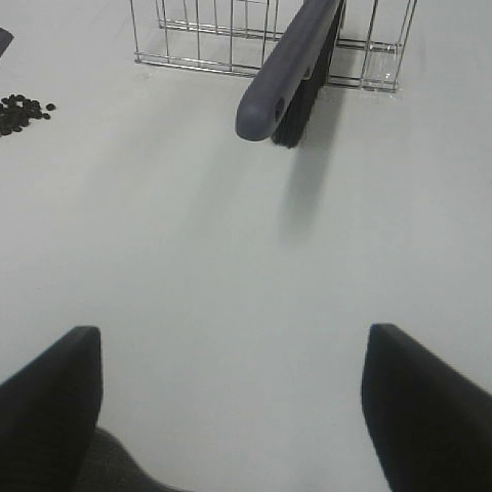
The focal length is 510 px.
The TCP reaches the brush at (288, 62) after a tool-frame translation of 5 centimeters to the right, 5 centimeters up and 27 centimeters forward.
